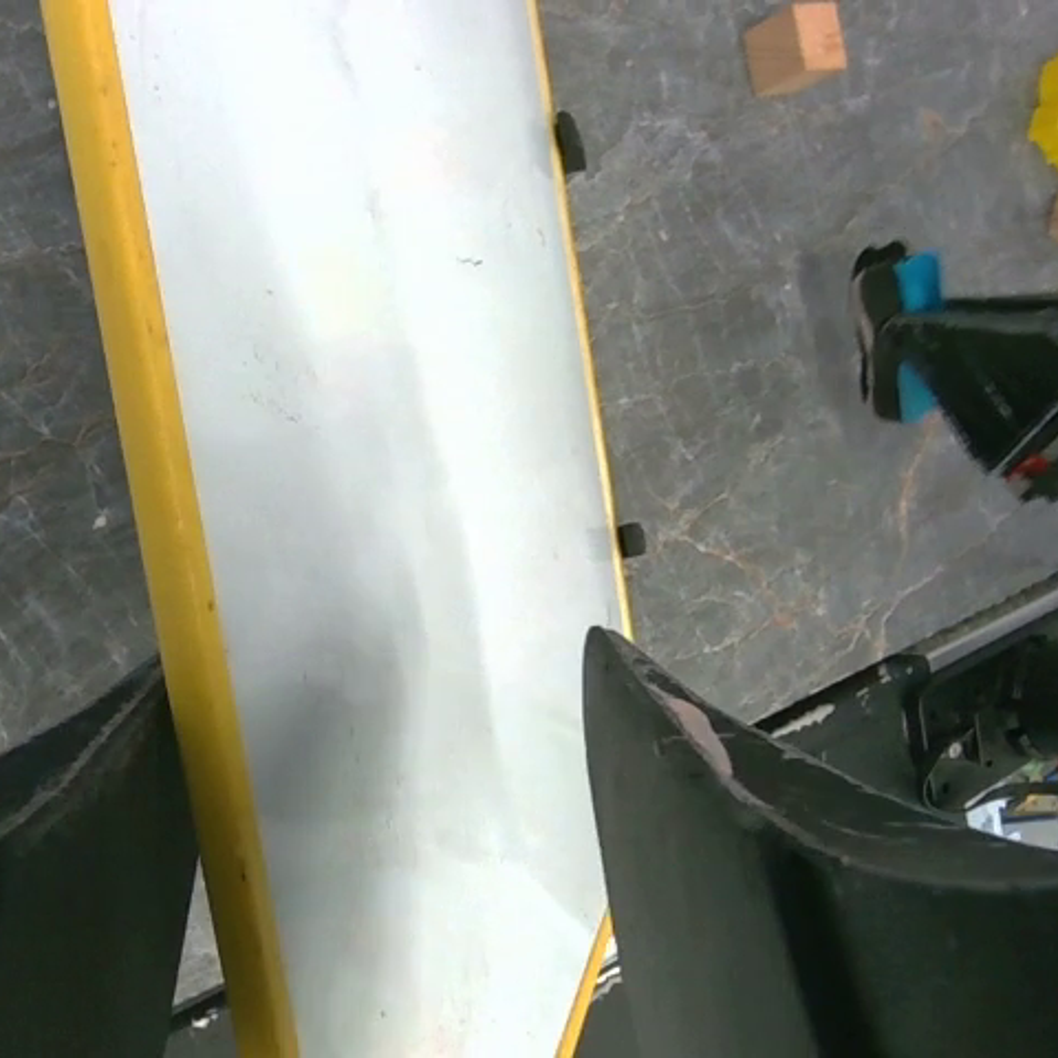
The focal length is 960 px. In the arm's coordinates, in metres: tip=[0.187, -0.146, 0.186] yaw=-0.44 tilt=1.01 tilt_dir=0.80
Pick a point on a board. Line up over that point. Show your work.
Board: at (342, 331)
Where the gripper would land: (386, 648)
Gap right in the picture ≈ -0.006 m
Gap up in the picture ≈ 0.050 m
Picture right, in the arm's axes = (cos(yaw), sin(yaw)) = (cos(-0.44), sin(-0.44)) = (0.905, -0.426)
Picture up, in the arm's axes = (-sin(yaw), cos(yaw)) = (0.426, 0.905)
Move = gap right × picture right + gap up × picture up = -0.006 × (0.905, -0.426) + 0.050 × (0.426, 0.905) = (0.016, 0.048) m
Goal = tip + move = (0.187, -0.146) + (0.016, 0.048) = (0.203, -0.098) m
Length of the move = √(0.016² + 0.048²) = 0.051 m
Lined up before moving (within 0.02 m)? 0.051 ≥ 0.02, so no
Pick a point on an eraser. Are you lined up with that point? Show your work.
Eraser: at (915, 287)
Where the gripper would land: (386, 648)
Gap right in the picture ≈ 0.308 m
Gap up in the picture ≈ 0.131 m
Picture right, in the arm's axes = (cos(yaw), sin(yaw)) = (cos(-0.44), sin(-0.44)) = (0.905, -0.426)
Picture up, in the arm's axes = (-sin(yaw), cos(yaw)) = (0.426, 0.905)
Move = gap right × picture right + gap up × picture up = 0.308 × (0.905, -0.426) + 0.131 × (0.426, 0.905) = (0.335, -0.013) m
Goal = tip + move = (0.187, -0.146) + (0.335, -0.013) = (0.522, -0.159) m
Length of the move = √(0.335² + (-0.013)²) = 0.335 m
Lined up (within 0.02 m)? 0.335 ≥ 0.02, so no
